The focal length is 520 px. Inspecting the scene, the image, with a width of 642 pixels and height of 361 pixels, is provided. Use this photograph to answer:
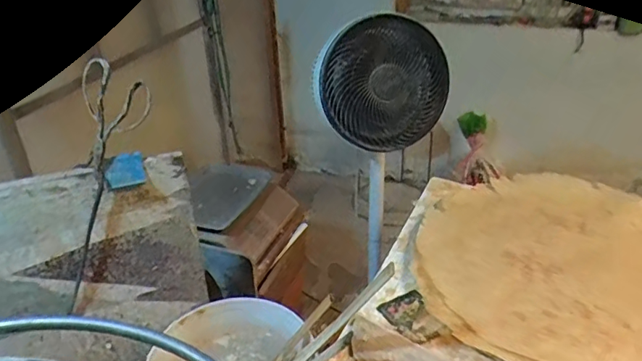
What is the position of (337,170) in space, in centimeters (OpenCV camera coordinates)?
(8.5, -5.1, 272.5)

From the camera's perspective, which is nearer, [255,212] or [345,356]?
[345,356]

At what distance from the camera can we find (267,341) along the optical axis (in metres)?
1.03

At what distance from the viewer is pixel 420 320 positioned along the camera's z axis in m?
0.93

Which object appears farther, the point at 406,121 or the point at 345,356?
the point at 406,121

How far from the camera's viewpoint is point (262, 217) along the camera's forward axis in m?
1.53

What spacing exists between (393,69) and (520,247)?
18.20 inches

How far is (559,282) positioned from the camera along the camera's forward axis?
999 mm

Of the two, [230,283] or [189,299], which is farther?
[230,283]

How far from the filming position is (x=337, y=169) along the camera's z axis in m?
2.72

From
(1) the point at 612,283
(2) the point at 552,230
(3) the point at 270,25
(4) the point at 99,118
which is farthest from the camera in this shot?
(3) the point at 270,25

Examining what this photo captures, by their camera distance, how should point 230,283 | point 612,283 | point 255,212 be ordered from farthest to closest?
point 255,212 → point 230,283 → point 612,283

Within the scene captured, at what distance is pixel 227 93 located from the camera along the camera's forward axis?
1948 millimetres

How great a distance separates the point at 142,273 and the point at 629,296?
966 mm

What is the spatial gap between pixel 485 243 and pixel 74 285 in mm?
817

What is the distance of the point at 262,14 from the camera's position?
2.56 metres

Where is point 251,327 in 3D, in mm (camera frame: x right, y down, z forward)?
(-136, 289, 1029)

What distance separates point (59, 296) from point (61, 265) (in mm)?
61

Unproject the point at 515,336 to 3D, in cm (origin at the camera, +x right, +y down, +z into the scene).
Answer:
(32.9, 26.4, 88.4)

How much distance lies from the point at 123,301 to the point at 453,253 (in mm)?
666

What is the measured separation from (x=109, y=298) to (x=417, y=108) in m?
0.74

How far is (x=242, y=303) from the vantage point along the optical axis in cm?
100.5

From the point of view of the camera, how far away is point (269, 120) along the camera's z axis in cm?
278.2
